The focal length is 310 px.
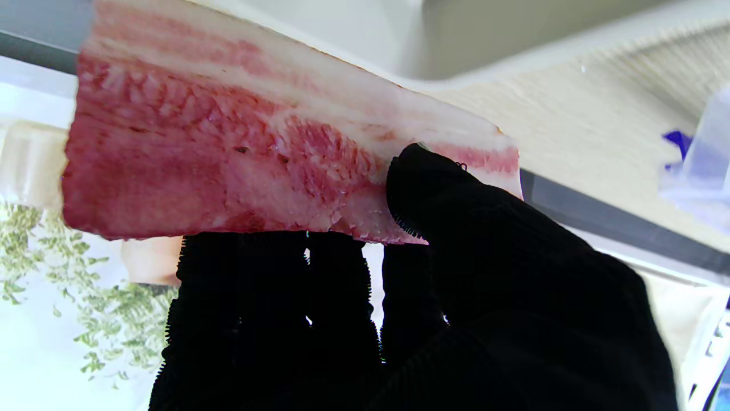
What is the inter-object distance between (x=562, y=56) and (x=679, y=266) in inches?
35.30

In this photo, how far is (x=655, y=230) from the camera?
666 mm

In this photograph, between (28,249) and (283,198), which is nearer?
(283,198)

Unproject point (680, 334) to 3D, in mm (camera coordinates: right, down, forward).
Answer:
(782, 304, 730)

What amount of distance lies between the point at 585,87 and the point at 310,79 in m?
0.226

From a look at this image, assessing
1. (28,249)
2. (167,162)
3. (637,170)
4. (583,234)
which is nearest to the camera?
(167,162)

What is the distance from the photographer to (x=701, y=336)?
748 mm

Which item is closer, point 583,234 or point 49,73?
point 49,73

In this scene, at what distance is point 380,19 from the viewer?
0.584 feet

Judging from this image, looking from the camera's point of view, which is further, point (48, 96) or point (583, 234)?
point (583, 234)

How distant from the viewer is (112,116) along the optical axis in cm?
6.9

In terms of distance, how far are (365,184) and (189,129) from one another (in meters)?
0.051

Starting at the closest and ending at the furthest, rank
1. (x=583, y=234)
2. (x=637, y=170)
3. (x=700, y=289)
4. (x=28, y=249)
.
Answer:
(x=28, y=249), (x=637, y=170), (x=583, y=234), (x=700, y=289)

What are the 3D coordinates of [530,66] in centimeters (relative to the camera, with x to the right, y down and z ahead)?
(7.9, -6.3, 13.8)

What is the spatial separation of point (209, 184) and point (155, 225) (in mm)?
15

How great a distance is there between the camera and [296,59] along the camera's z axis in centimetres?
8.9

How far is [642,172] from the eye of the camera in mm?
363

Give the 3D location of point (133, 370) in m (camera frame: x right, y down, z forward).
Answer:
(-0.223, 0.166, 0.313)

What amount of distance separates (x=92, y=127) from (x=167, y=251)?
0.978 ft

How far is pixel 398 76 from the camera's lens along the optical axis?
7.46 inches

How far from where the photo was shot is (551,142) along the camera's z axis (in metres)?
0.353

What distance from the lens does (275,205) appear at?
8.6cm
